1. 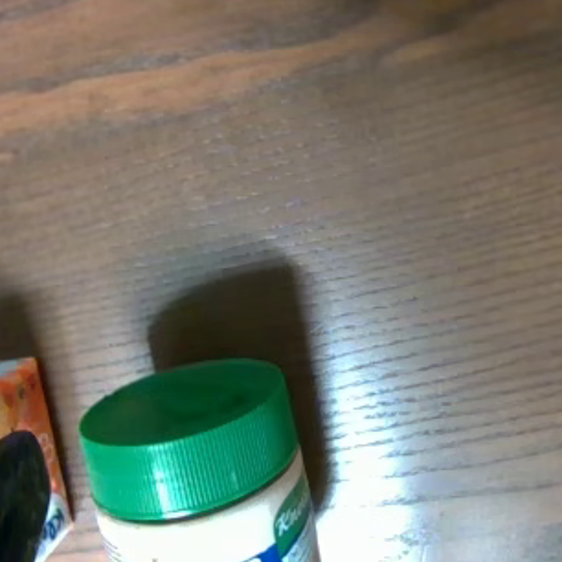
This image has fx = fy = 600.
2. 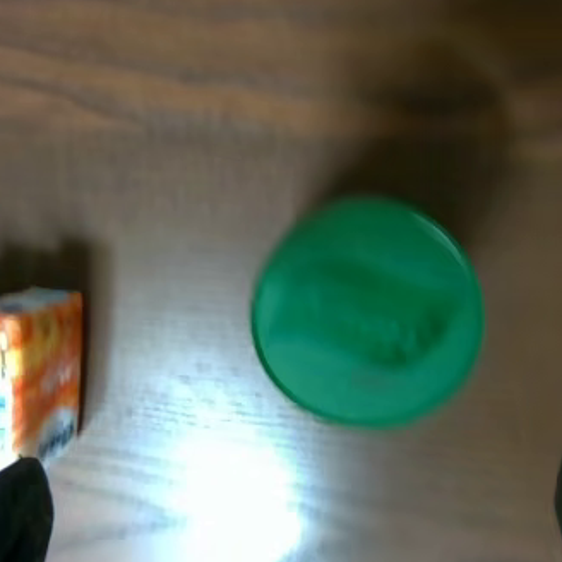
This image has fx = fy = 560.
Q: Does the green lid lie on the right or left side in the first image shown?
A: left
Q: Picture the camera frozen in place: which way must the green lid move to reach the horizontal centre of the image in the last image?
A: left
